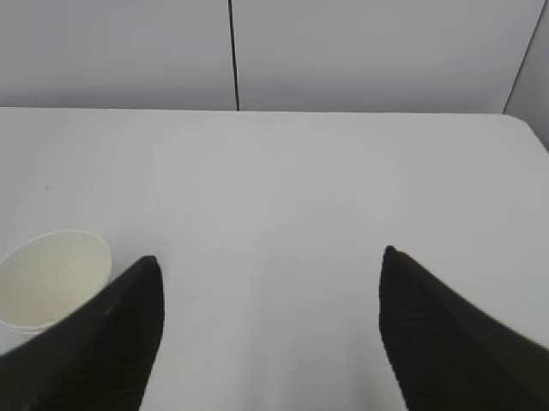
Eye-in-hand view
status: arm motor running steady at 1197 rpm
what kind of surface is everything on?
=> it's a smooth, plain, light grey surface, like a tabletop.
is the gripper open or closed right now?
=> it's open, with a wide gap between the two fingers.
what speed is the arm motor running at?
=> the arm motor is running at 1197 rpm.
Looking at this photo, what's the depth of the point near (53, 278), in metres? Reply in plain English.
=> The point near (53, 278) lies at roughly 0.313 metres from the camera.
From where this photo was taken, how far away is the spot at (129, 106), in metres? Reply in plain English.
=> The spot at (129, 106) sits 0.604 metres from the camera.
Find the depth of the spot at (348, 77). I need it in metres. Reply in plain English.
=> The spot at (348, 77) appears at a camera distance of 0.579 metres.
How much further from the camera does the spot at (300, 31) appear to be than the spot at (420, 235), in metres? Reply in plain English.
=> Along the optical axis, the spot at (300, 31) is offset behind the spot at (420, 235) by 0.135 metres.
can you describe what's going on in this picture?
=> a mostly bare, pale grey surface fills the view, with grey panels behind it. a rounded cream-coloured object that looks like a cup is at the left, partly hidden by one of two dark gripper fingers reaching in from the bottom.
